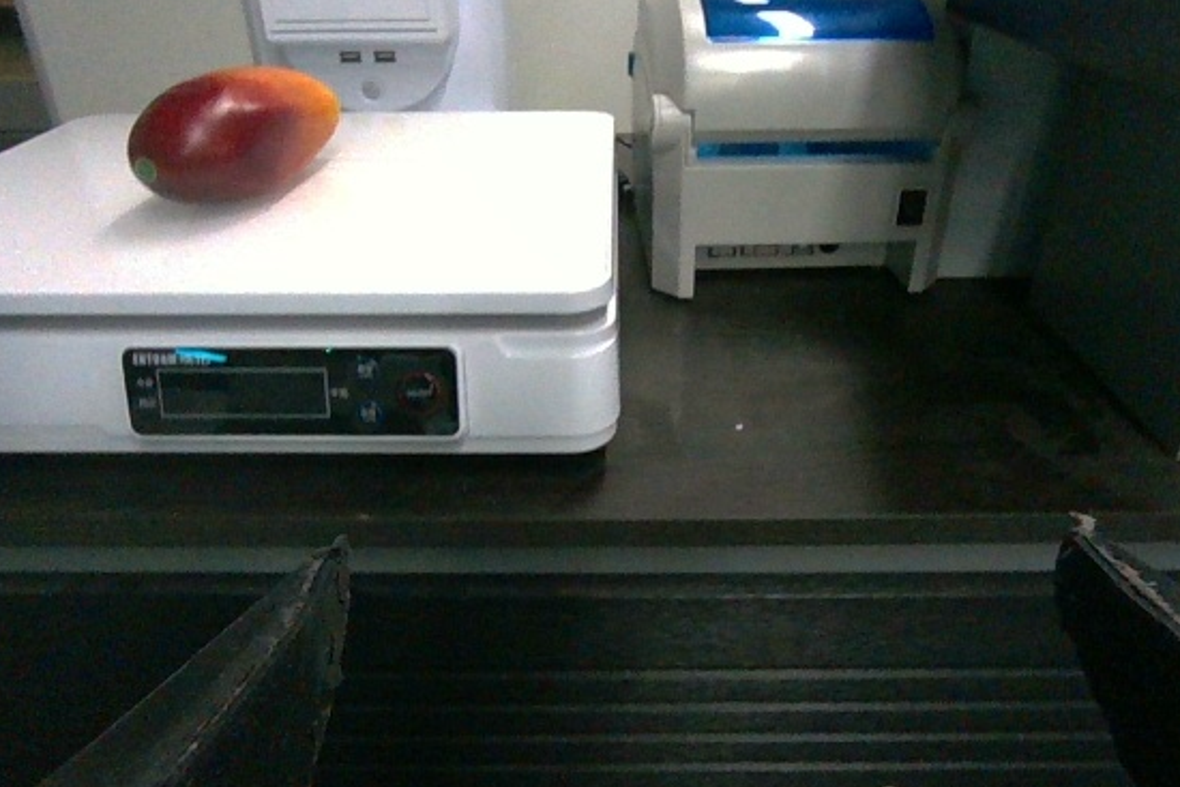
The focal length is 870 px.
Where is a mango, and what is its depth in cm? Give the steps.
Location: (234, 134)
Endpoints: (129, 134), (333, 134)
Apparent size = 333 - 129 = 204 px
Actual size ≈ 9.9 cm
Distance = focal length * actual size / apparent size = 870 * 9.9 / 204 = 42.2 cm
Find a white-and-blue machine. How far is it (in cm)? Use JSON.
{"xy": [801, 123], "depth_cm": 47.2}
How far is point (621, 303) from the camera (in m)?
0.529
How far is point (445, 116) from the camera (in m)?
0.564
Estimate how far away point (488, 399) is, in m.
0.344
